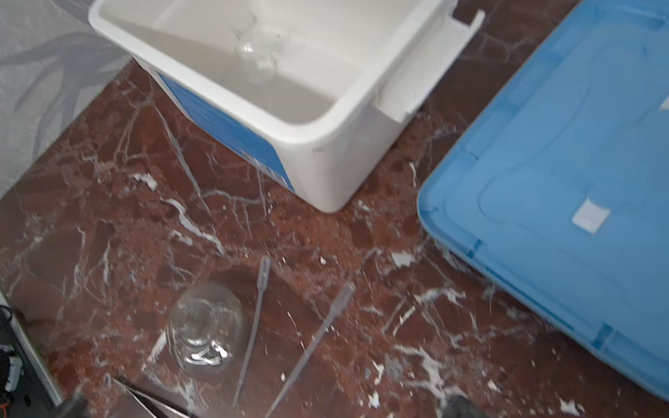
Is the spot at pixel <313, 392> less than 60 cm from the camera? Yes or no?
Yes.
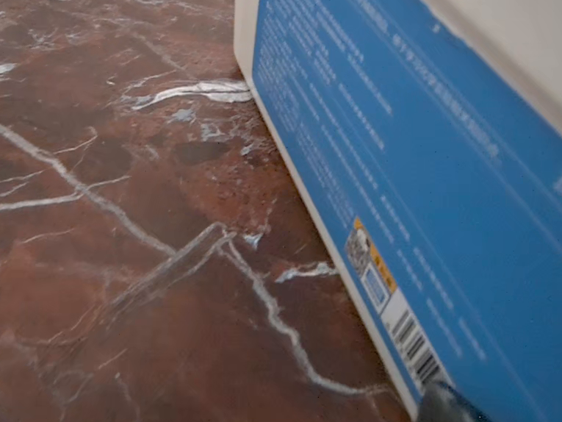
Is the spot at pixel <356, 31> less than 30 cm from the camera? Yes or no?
Yes.
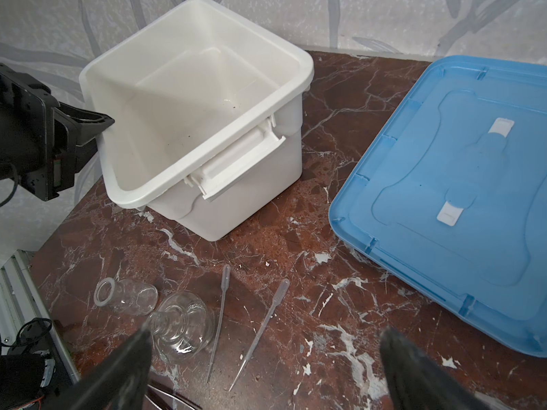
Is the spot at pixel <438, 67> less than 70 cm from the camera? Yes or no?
Yes.
